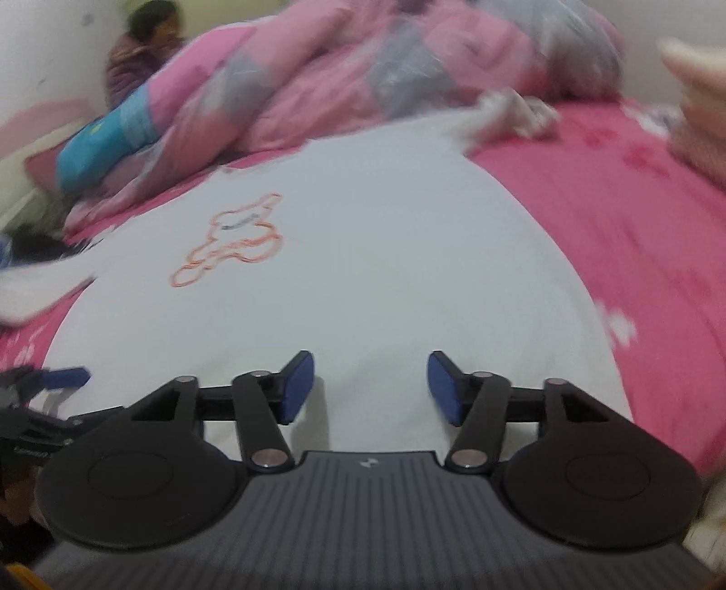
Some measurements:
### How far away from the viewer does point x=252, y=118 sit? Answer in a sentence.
It's roughly 0.613 meters from the lens.

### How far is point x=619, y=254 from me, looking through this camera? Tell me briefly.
Around 0.190 meters.

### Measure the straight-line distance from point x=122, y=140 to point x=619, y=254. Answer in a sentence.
I'd say 0.876 meters.

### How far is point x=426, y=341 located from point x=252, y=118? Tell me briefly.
Looks like 0.637 meters.

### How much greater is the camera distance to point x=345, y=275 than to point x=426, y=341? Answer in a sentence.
Point x=345, y=275 is farther by 0.065 meters.

